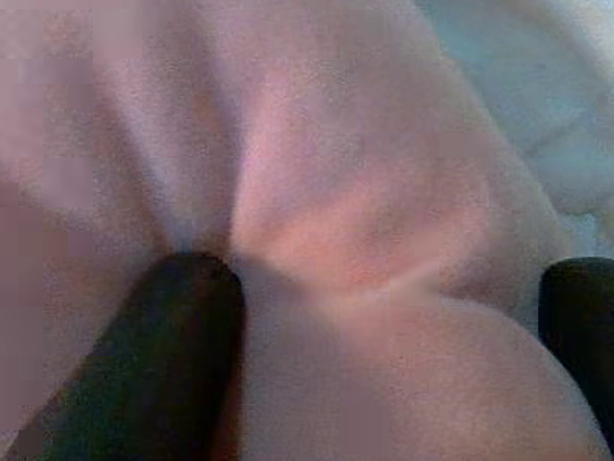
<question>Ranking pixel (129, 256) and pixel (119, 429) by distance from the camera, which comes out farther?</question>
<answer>Pixel (129, 256).</answer>
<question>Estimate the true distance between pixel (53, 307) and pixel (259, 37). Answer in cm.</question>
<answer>About 4.7 cm.</answer>
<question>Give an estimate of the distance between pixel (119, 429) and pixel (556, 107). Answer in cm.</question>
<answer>About 9.7 cm.</answer>
